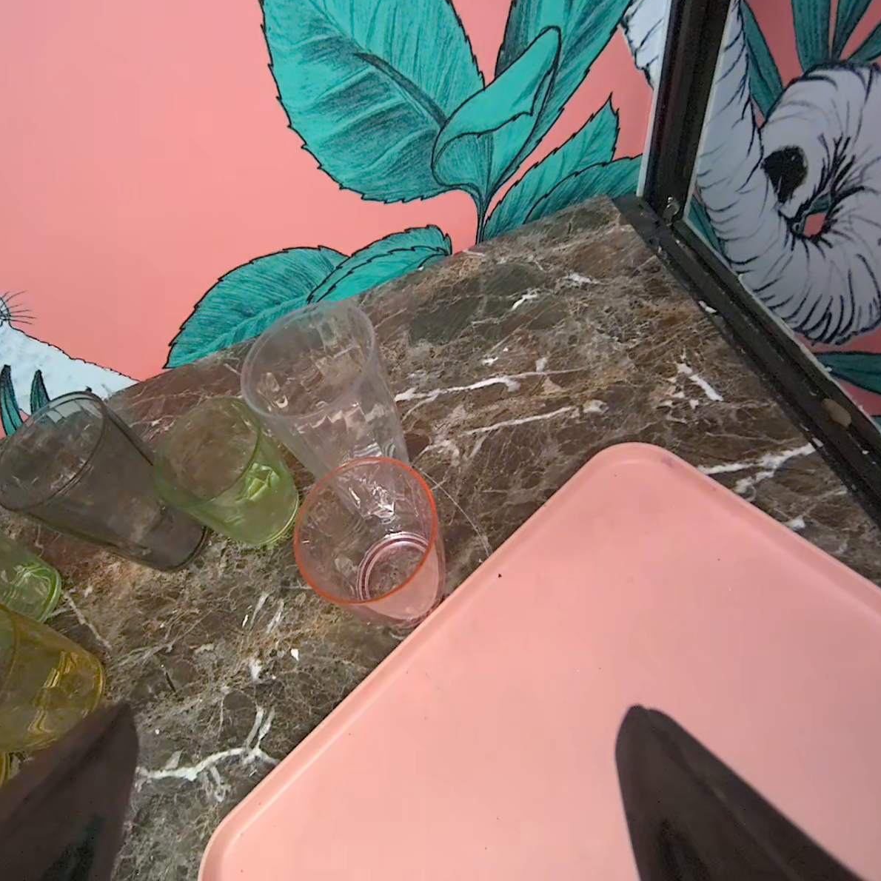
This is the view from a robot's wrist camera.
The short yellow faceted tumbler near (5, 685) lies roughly 30.9cm from the fingertips.
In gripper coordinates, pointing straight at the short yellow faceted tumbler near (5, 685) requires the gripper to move down.
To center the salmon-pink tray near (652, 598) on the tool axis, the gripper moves 17.0cm right and 11.9cm down.
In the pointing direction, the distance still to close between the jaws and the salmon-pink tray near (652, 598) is 16.6cm.
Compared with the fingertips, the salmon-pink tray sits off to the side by 17.0cm right.
